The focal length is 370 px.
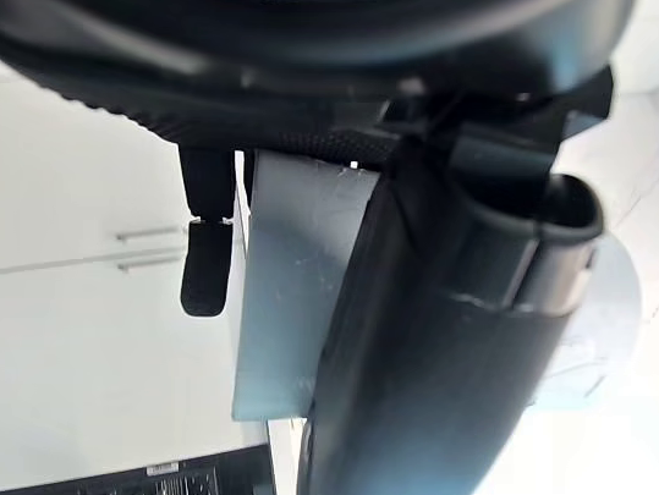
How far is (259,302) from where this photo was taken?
0.285 feet

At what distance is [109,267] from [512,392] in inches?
34.85

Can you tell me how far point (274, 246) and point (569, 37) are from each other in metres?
0.065

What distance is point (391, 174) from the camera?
6.1cm

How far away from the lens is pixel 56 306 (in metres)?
0.779

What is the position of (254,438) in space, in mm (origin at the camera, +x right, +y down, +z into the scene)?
(-152, 386, 745)

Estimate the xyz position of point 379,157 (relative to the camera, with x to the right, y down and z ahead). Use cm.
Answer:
(1.2, -2.1, 8.6)

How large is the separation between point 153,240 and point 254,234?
79.9 centimetres

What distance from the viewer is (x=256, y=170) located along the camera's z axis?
89 mm

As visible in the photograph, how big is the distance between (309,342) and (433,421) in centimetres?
3.5

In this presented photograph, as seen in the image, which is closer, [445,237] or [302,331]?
[445,237]

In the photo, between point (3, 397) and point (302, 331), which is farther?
point (3, 397)

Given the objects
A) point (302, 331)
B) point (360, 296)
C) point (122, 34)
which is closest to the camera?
point (122, 34)

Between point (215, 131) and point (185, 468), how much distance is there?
0.864 m

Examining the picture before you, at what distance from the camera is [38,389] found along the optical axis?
75.5 cm

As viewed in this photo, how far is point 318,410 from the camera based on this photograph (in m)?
0.080

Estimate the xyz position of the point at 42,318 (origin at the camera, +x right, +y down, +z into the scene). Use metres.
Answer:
(-0.598, 0.148, 0.775)

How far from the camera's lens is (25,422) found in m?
0.746

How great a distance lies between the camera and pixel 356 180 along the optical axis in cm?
9.2

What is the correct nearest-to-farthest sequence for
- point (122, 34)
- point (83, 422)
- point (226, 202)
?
point (122, 34), point (226, 202), point (83, 422)

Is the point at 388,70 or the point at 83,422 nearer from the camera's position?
the point at 388,70

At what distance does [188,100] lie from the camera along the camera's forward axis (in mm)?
56

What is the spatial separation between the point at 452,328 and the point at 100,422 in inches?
35.84
